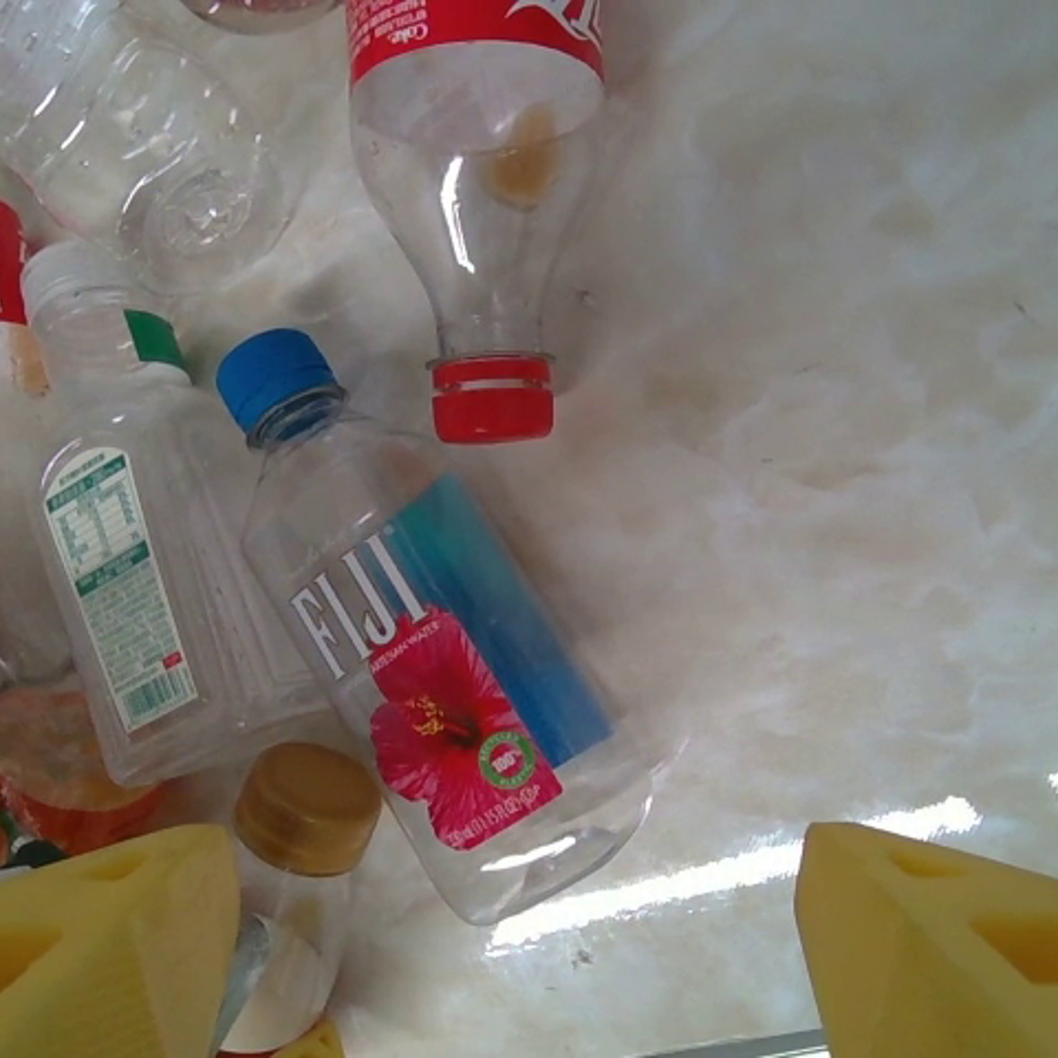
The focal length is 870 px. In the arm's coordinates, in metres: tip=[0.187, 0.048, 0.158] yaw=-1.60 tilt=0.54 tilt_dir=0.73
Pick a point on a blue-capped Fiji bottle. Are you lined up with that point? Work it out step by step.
Blue-capped Fiji bottle: pixel (514, 781)
Going straight down, the gripper lands at: (730, 634)
Offset right in the picture ≈ -0.039 m
Offset up in the picture ≈ -0.026 m
Picture right, in the arm's axes = (cos(yaw), sin(yaw)) = (cos(-1.60), sin(-1.60)) = (-0.029, -1.000)
Picture up, in the arm's axes = (-sin(yaw), cos(yaw)) = (1.000, -0.029)
Move = offset right · picture right + offset up · picture up = -0.039 · (-0.029, -1.000) + (-0.026) · (1.000, -0.029) = (-0.025, 0.040) m
New position = tip + move = (0.187, 0.048) + (-0.025, 0.040) = (0.162, 0.088) m
Distance to move = √((-0.025)² + 0.040²) = 0.047 m
Lined up (within 0.02 m)? 0.047 ≥ 0.02, so no
